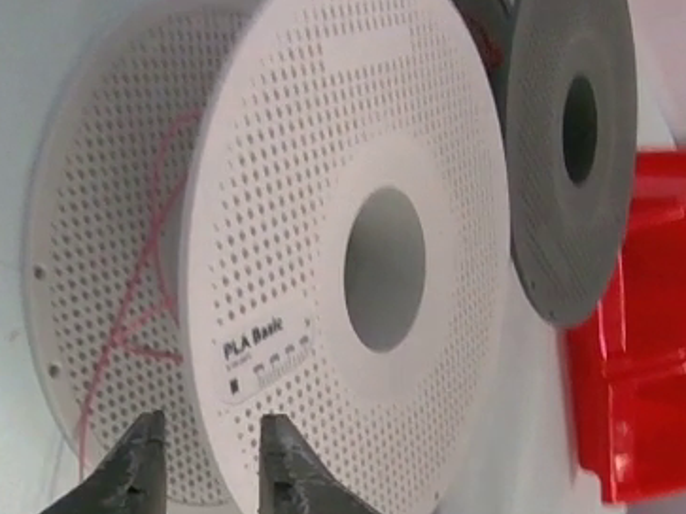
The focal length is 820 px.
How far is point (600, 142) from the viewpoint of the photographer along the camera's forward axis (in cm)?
46.2

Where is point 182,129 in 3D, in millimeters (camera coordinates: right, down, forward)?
(-56, -43, 277)

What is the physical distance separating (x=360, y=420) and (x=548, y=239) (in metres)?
0.173

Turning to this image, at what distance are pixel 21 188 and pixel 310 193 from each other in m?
0.083

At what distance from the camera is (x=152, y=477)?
108 millimetres

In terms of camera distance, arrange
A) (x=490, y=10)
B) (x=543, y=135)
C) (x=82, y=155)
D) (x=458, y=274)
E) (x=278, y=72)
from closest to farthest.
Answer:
1. (x=278, y=72)
2. (x=82, y=155)
3. (x=458, y=274)
4. (x=543, y=135)
5. (x=490, y=10)

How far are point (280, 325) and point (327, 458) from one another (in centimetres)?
5.0

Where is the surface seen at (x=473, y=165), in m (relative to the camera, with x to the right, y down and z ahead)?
(0.048, -0.034, 0.324)

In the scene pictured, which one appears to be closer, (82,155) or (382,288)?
(82,155)

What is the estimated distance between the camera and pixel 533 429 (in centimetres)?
59.7

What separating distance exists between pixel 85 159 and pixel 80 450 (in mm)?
91

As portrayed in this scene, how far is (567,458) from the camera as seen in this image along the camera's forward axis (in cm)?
66.9

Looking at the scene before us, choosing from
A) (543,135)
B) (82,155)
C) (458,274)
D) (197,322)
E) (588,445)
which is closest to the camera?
(197,322)

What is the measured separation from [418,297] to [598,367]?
360mm

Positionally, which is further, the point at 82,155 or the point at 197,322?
the point at 82,155

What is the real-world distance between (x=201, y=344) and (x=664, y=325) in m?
0.528

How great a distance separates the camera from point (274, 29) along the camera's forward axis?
21.7 cm

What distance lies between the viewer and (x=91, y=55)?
0.246m

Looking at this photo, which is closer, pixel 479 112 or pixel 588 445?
pixel 479 112

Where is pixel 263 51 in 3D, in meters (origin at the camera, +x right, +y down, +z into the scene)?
(-0.021, -0.052, 0.213)

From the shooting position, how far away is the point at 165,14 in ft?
0.891

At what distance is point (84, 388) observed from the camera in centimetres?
24.5

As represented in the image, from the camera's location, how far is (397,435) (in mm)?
284
